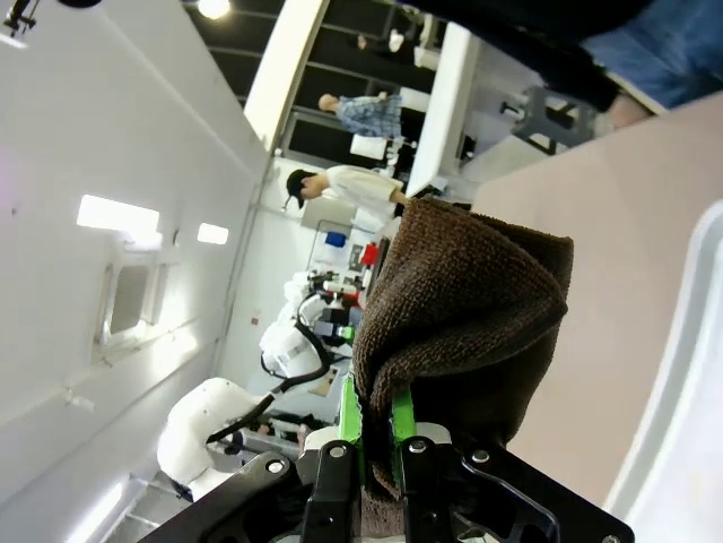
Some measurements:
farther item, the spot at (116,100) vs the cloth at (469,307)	The spot at (116,100).
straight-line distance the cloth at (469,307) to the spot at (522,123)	2.07 m.
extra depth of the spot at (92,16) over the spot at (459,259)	1.28 m.
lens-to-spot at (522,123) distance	1.88 m.
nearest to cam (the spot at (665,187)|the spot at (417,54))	The spot at (665,187).
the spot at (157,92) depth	2.30 m.
